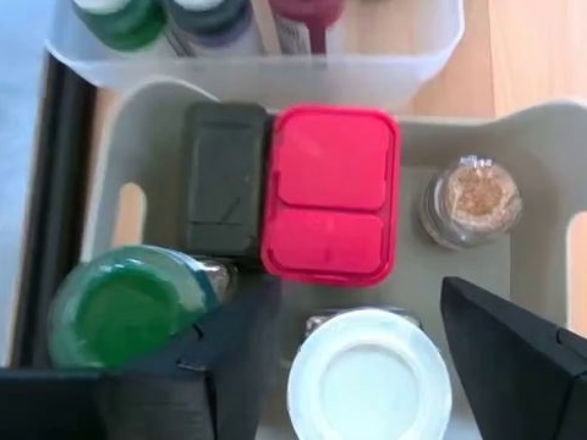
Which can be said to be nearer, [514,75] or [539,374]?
[539,374]

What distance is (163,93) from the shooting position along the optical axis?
0.163 m

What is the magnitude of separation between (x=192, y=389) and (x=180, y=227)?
0.098m

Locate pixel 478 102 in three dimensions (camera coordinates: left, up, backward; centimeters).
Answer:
(-11.0, 7.0, -22.6)

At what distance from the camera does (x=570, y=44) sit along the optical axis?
22.6 centimetres

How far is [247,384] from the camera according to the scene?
0.077 meters

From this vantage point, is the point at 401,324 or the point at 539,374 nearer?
the point at 539,374

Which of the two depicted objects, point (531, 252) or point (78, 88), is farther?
point (78, 88)

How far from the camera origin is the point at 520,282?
20.0cm

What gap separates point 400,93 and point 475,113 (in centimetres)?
5.5

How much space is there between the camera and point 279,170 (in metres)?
0.145

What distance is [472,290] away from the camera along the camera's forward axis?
0.091 meters

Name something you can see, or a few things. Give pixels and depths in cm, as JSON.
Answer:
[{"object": "cork-topped jar", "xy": [471, 201], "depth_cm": 16.0}, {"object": "white-lidded jar", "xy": [360, 374], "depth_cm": 10.6}, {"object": "dark box", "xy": [223, 177], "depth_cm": 14.6}, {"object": "green-lidded jar", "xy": [125, 304], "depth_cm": 11.4}, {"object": "red box", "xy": [330, 190], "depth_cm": 14.1}]

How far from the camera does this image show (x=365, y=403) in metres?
0.104

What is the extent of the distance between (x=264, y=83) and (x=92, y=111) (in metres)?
0.118

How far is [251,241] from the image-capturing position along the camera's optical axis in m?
0.142

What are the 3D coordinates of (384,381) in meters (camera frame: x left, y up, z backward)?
(-0.025, -0.044, -0.105)

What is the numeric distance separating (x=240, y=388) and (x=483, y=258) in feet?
0.588
